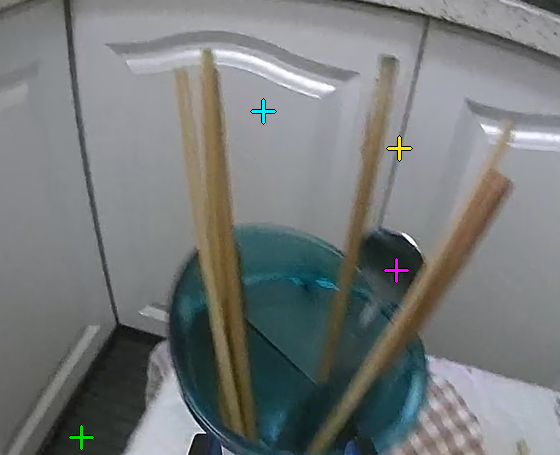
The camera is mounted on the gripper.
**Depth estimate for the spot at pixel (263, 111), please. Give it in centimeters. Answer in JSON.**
{"result_cm": 60.2}

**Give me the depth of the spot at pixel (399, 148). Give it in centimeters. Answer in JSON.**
{"result_cm": 58.2}

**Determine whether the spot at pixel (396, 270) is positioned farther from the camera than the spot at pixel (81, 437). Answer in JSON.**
{"result": false}

